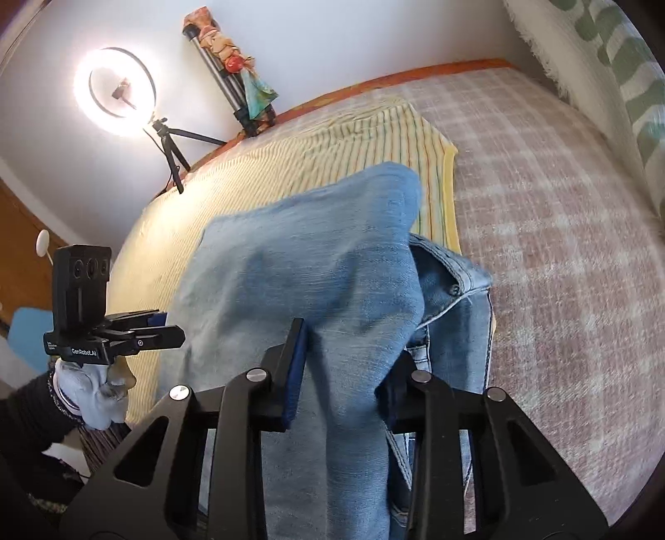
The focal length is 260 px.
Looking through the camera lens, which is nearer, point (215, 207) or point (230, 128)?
point (215, 207)

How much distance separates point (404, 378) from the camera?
78 millimetres

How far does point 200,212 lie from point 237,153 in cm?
15.9

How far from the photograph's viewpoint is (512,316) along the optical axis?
0.126 meters

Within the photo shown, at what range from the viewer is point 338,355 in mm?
100

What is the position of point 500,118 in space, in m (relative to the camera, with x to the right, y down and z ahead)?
(0.186, -0.166, 0.206)

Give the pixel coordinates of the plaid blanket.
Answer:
[561,249]

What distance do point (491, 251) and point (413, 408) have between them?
0.431 ft

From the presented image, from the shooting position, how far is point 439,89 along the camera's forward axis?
0.950 feet

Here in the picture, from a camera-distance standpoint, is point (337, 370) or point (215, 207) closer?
point (337, 370)

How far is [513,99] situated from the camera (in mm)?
209

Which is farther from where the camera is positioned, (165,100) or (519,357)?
(165,100)

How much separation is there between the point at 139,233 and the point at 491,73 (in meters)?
0.876

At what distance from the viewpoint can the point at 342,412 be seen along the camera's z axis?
8.6cm

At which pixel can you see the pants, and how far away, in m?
[315,291], 0.126 m

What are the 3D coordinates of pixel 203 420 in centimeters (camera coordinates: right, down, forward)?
(-4.1, 4.9, 6.3)

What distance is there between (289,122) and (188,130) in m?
0.322

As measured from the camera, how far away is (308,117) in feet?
1.354

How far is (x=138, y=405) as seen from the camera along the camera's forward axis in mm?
231
